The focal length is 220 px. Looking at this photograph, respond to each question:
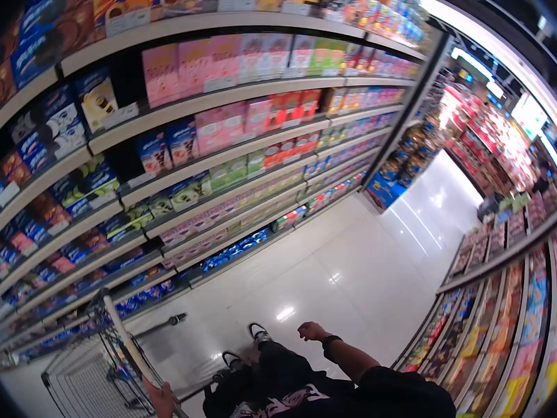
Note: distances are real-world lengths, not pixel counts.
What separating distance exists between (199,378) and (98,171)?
4.211 ft

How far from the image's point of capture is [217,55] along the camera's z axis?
0.415m

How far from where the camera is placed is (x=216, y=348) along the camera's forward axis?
1121 mm

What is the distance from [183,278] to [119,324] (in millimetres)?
805

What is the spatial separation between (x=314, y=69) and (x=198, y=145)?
461 mm

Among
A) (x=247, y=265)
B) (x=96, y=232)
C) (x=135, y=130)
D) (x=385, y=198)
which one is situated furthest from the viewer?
(x=385, y=198)

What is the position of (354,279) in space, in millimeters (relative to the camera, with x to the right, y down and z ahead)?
(556, 519, 1443)

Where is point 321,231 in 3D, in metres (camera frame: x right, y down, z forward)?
(0.321, 0.168, 1.588)

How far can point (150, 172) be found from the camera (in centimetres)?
55.1

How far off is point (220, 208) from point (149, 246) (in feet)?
1.239

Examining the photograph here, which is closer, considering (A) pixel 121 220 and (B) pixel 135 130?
(B) pixel 135 130

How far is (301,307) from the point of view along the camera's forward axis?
139.4 centimetres

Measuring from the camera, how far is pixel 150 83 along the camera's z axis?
362 millimetres

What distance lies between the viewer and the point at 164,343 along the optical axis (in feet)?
3.447

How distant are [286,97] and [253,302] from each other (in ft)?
4.051

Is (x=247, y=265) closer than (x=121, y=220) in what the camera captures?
No

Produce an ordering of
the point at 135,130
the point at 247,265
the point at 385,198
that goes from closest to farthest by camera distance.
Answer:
the point at 135,130 → the point at 247,265 → the point at 385,198

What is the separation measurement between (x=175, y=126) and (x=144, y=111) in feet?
0.328

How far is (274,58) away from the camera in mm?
500

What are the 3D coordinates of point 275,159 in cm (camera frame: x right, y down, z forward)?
(-1.5, -21.6, 92.4)

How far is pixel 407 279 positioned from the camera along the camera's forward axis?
156.0 cm

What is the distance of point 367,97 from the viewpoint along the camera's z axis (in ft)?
3.049
